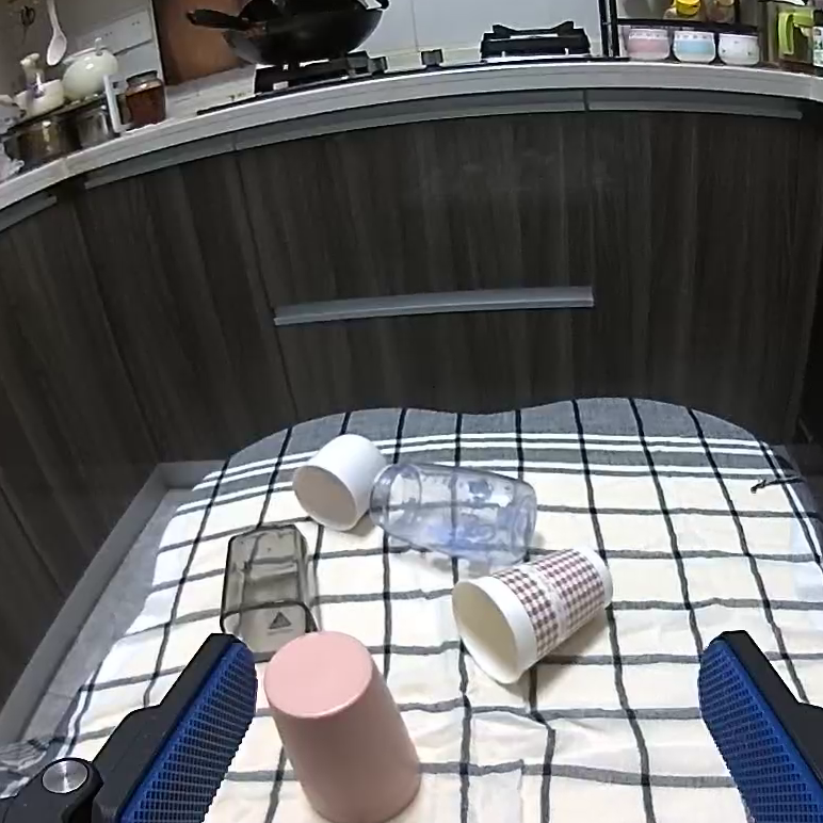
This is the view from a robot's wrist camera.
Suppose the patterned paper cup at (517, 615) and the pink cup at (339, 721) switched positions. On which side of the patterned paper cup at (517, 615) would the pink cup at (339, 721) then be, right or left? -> right
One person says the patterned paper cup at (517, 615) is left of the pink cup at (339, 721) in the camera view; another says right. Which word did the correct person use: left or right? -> right
